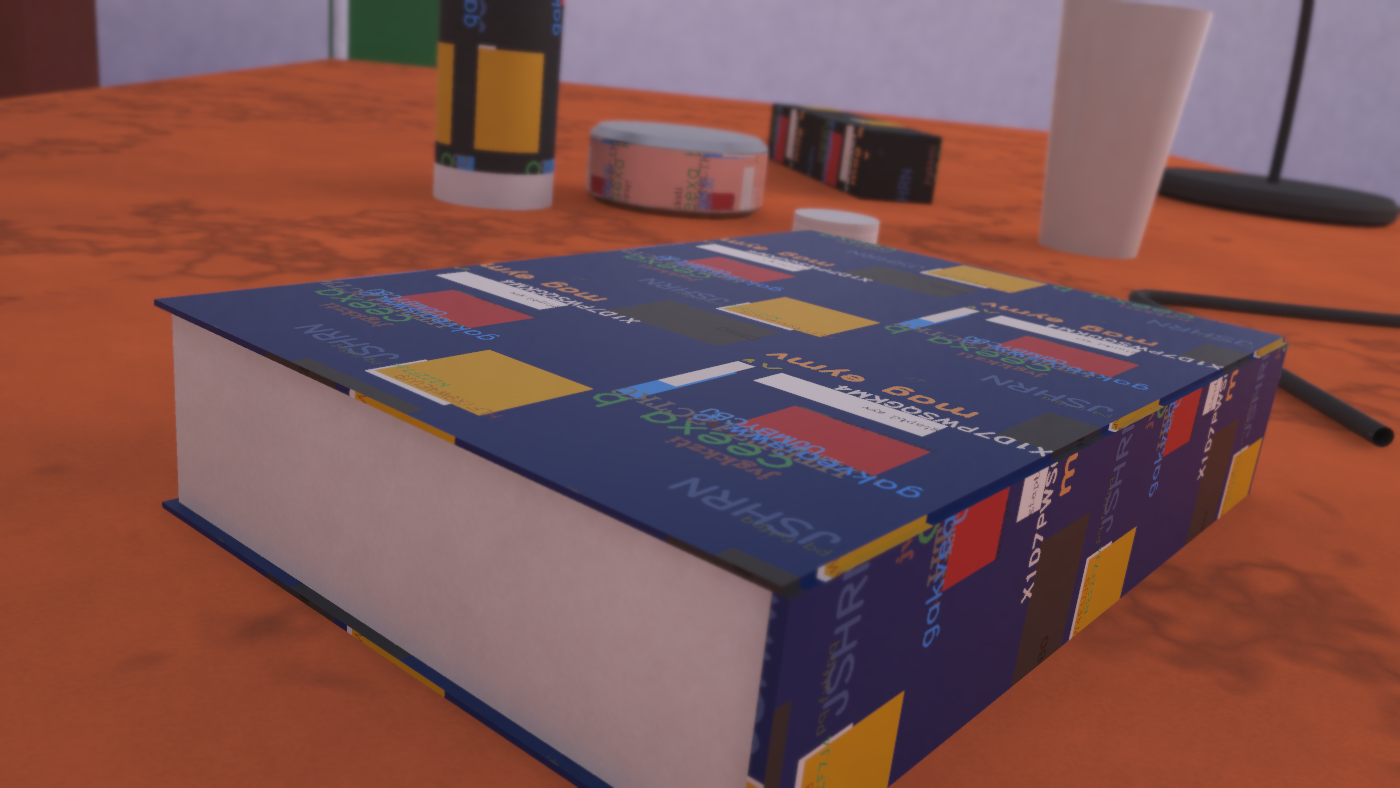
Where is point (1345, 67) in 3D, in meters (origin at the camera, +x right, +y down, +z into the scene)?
(2.405, -1.216, 4.293)

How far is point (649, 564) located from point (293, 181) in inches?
17.40

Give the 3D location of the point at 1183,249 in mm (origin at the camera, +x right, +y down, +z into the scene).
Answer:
(249, -74, 593)

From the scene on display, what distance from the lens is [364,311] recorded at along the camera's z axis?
180 mm

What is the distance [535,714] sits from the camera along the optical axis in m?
0.134

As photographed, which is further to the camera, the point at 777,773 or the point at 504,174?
the point at 504,174

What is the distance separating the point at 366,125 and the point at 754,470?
69.0 centimetres

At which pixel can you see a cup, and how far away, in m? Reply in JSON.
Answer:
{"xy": [1114, 120], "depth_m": 0.515}

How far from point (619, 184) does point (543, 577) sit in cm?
40.9

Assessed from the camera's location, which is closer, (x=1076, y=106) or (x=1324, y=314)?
(x=1324, y=314)

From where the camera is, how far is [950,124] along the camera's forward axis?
4.848 ft

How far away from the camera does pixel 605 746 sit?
0.417 ft

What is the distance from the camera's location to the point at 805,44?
11.283ft

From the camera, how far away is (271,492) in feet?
0.543

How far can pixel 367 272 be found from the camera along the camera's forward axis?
35.6cm

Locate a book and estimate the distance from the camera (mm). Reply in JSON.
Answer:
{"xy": [712, 487], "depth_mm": 125}

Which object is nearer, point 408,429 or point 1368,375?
point 408,429

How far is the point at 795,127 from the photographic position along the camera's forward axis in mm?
758

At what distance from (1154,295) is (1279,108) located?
4.388 metres
